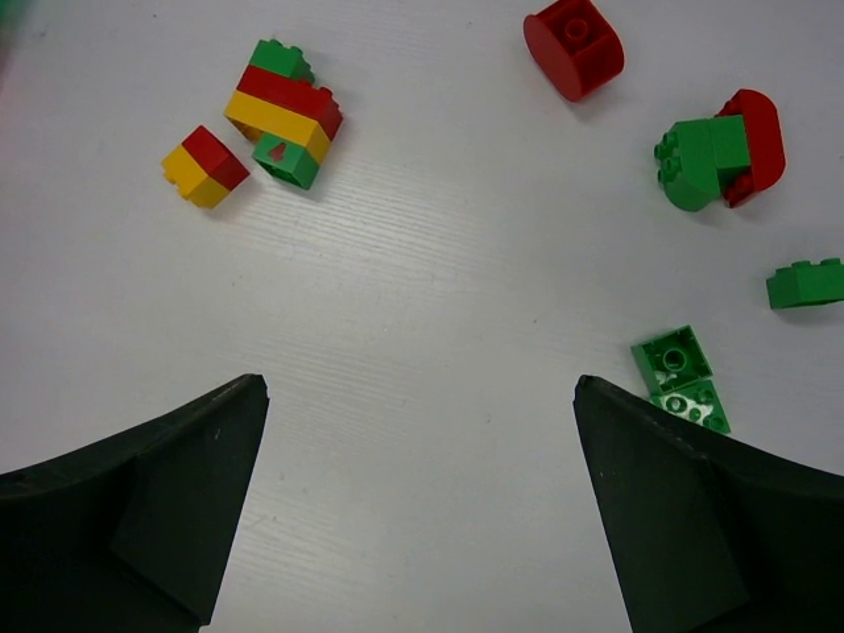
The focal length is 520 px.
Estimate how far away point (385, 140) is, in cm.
35.5
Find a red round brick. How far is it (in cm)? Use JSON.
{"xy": [574, 45], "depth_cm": 30.8}
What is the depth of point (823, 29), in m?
0.329
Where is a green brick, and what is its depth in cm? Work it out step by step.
Pixel: (805, 282)
Endpoints: (803, 261), (807, 305)
Size in pixels = sqrt((807 - 803)^2 + (305 - 261)^2) = 44 px
Real size: about 2.5 cm
Depth = focal length * real size / size in pixels = 520 * 2.5 / 44 = 29.5 cm
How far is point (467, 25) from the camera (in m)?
0.358
